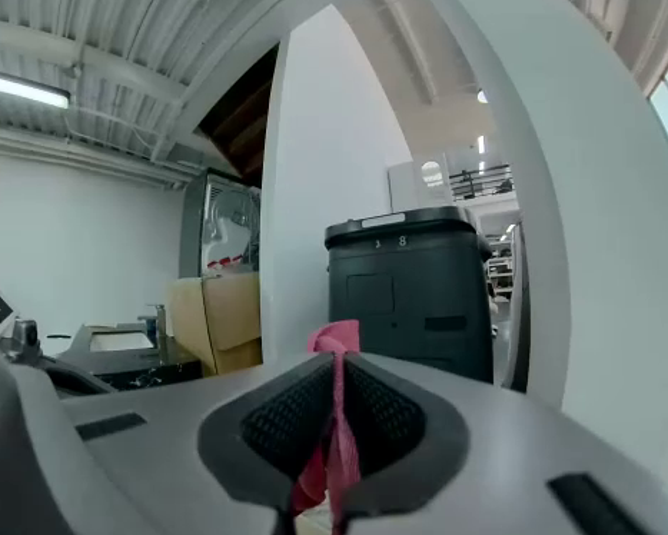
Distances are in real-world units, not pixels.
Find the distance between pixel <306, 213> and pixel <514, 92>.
85 cm.
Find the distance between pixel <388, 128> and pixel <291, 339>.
246 cm.
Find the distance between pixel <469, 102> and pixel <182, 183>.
578 cm.
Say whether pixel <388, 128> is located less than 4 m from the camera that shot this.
Yes.
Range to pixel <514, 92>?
19 cm.
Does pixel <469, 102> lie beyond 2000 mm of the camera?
Yes.
